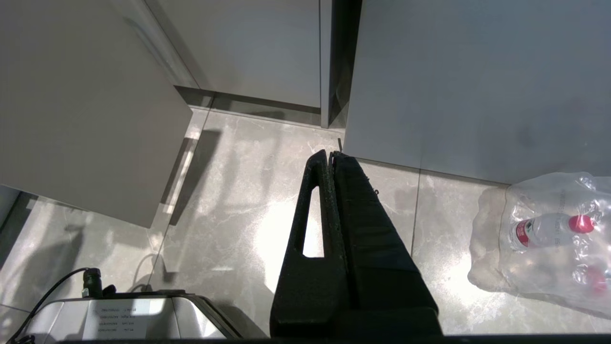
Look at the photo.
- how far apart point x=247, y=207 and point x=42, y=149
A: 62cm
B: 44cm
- B: 44cm
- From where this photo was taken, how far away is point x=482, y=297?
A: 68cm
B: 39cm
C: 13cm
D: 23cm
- A: 68cm
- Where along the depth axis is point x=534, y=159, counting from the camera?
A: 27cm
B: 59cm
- B: 59cm
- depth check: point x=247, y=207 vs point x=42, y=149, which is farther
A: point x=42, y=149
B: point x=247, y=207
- B: point x=247, y=207
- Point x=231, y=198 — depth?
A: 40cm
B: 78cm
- B: 78cm
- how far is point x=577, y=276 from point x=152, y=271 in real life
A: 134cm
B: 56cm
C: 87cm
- C: 87cm
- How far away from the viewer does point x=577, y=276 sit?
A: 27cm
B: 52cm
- B: 52cm
